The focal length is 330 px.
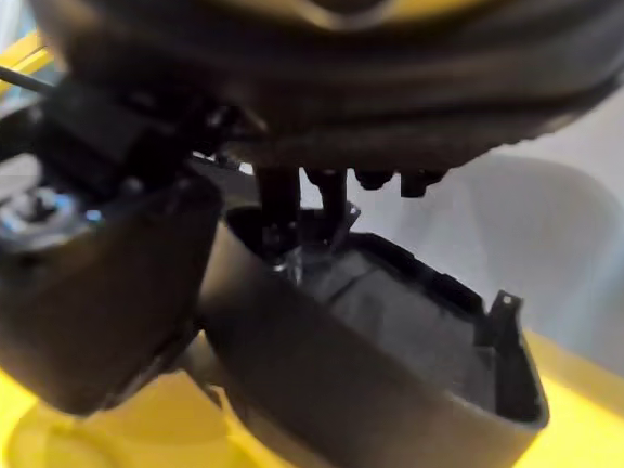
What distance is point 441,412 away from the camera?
8.1 cm

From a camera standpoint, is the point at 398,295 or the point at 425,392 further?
the point at 398,295

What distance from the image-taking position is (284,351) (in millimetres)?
89

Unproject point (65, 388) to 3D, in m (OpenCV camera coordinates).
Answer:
(-0.054, 0.034, 0.073)

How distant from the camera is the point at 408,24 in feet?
0.146

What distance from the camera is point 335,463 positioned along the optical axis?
0.089 meters

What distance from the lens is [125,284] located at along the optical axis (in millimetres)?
64

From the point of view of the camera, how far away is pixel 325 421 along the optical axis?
0.090 m

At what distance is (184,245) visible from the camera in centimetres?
6.5

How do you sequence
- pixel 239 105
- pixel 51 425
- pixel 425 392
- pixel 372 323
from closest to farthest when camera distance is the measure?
pixel 239 105, pixel 425 392, pixel 51 425, pixel 372 323

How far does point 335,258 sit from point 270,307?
0.088m

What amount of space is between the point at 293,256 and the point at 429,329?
0.292 feet

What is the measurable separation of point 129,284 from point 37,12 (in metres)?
0.057

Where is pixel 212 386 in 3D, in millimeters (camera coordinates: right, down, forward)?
(-30, 46, 100)

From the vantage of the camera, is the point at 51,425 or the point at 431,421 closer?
the point at 431,421

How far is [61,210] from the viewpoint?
6.4 cm

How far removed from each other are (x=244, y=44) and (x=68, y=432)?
0.131 metres
